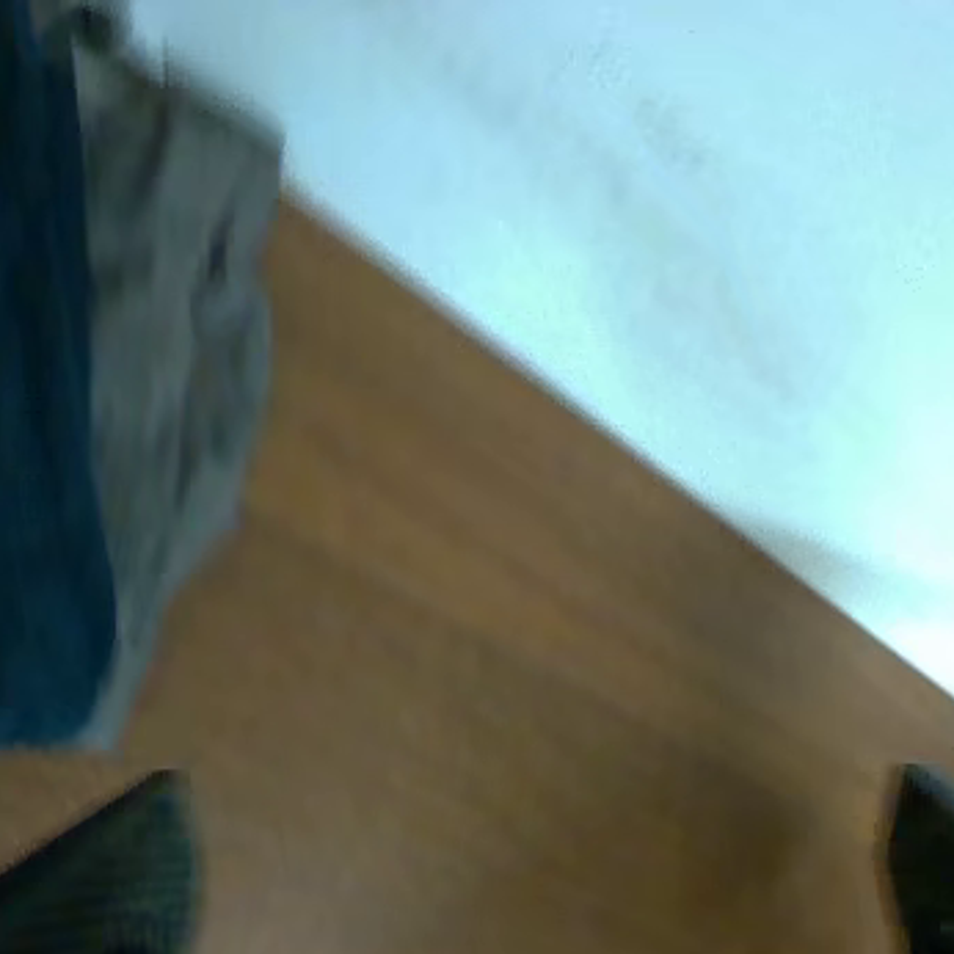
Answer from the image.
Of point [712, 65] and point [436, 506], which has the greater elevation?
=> point [712, 65]
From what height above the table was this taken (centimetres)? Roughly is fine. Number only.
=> 38
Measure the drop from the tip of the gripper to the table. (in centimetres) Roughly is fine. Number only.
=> 30
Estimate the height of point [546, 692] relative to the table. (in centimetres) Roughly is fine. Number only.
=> 0
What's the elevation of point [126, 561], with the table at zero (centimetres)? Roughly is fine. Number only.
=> 3
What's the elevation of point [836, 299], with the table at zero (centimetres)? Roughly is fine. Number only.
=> 18
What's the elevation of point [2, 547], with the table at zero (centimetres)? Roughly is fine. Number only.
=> 6
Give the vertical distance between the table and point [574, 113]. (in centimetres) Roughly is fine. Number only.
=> 15
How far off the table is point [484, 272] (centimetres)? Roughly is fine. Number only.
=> 4
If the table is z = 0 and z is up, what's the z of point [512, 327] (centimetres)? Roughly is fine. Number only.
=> 2
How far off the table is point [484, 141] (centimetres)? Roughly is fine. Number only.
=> 11
